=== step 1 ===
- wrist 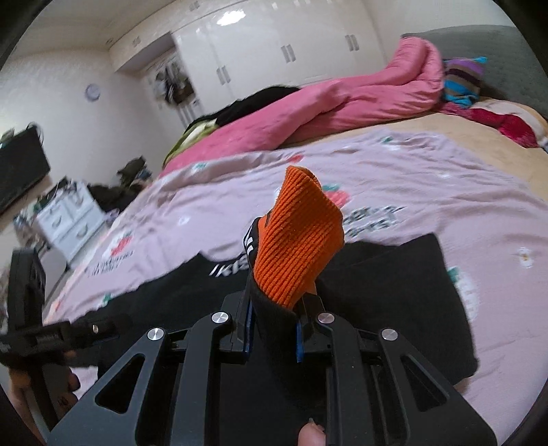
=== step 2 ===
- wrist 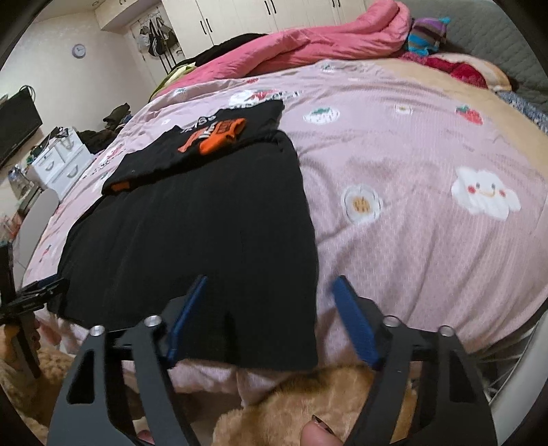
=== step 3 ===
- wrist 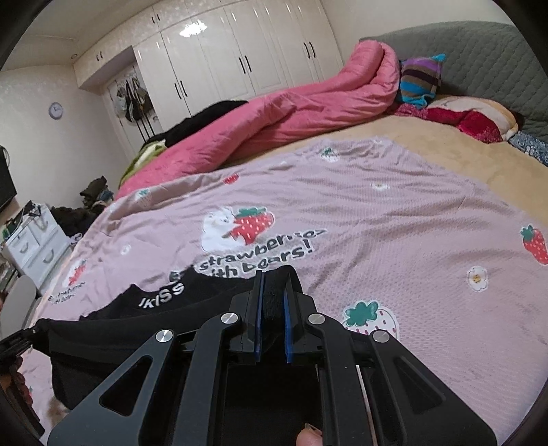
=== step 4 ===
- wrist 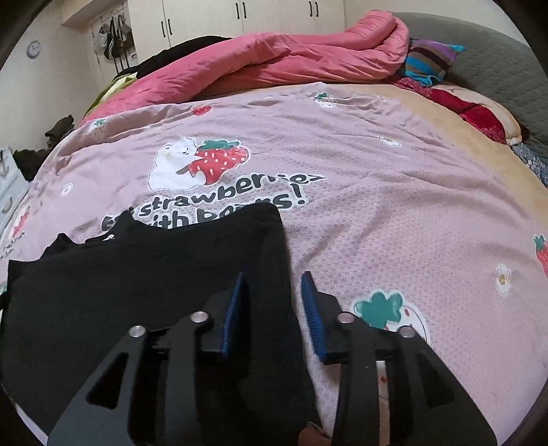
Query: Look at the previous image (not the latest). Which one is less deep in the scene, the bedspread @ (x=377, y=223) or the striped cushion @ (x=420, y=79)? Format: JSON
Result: {"result": "bedspread"}
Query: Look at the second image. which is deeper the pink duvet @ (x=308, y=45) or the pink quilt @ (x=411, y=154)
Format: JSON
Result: {"result": "pink duvet"}
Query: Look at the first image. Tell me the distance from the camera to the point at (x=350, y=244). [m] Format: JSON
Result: {"result_m": 0.255}
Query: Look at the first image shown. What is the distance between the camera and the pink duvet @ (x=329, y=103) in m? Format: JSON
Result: {"result_m": 0.729}
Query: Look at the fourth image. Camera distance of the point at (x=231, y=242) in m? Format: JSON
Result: {"result_m": 0.143}
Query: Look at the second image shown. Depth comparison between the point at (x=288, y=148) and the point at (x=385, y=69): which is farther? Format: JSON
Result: {"result": "point at (x=385, y=69)"}
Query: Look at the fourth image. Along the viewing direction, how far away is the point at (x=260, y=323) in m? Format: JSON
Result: {"result_m": 0.107}
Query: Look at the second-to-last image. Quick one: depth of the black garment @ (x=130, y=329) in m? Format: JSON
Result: {"result_m": 0.173}
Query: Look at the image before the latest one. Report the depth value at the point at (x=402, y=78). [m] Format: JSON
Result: {"result_m": 0.771}
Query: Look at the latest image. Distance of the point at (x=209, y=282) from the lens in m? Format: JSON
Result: {"result_m": 0.125}
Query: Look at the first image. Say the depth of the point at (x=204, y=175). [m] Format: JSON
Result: {"result_m": 0.614}
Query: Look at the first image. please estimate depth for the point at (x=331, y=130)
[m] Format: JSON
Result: {"result_m": 0.751}
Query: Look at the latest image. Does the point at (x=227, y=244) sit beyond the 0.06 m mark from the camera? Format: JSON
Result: {"result": true}
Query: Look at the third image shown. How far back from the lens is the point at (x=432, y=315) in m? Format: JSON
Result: {"result_m": 0.145}
